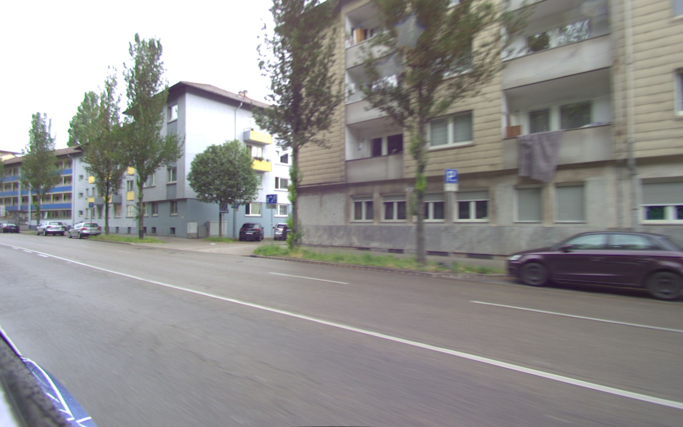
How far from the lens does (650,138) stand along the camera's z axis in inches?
426

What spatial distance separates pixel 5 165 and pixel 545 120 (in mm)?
87144

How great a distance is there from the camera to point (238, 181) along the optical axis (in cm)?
2757

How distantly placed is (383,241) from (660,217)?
9988 mm

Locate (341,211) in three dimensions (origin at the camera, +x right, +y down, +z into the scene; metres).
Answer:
(0.28, -0.02, 18.88)

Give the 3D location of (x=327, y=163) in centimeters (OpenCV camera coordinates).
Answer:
(-49, -263, 1962)

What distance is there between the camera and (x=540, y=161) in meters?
12.7

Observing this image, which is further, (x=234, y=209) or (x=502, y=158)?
(x=234, y=209)

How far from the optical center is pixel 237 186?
28489 mm

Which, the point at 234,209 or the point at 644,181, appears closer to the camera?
the point at 644,181

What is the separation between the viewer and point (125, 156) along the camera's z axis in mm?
25850

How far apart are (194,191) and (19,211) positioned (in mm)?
53605

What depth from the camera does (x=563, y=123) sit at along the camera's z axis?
13602mm

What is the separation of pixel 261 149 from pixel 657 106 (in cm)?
3055

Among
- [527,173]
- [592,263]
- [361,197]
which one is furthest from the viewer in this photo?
[361,197]

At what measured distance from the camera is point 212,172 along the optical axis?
26455 millimetres

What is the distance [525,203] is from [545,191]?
2.59 feet

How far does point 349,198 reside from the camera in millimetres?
18616

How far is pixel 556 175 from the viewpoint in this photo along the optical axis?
12624mm

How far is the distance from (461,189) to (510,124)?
3.07m

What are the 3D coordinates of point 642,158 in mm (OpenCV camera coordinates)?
(9635, -1636, 11155)

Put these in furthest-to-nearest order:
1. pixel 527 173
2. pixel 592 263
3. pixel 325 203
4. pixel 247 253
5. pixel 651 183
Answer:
pixel 325 203, pixel 247 253, pixel 527 173, pixel 651 183, pixel 592 263

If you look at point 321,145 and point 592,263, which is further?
point 321,145
